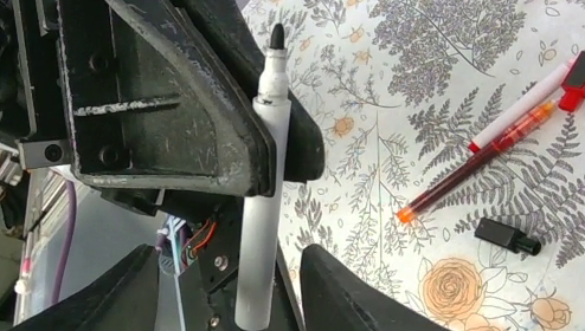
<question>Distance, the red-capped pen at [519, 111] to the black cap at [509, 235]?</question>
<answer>~0.081 m</answer>
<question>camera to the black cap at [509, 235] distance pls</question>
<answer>~0.300 m</answer>
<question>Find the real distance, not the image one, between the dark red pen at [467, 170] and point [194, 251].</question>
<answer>~0.283 m</answer>
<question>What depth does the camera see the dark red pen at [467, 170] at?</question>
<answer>~0.341 m</answer>
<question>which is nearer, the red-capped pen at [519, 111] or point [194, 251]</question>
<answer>the red-capped pen at [519, 111]</answer>
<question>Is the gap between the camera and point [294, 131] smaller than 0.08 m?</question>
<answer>no</answer>
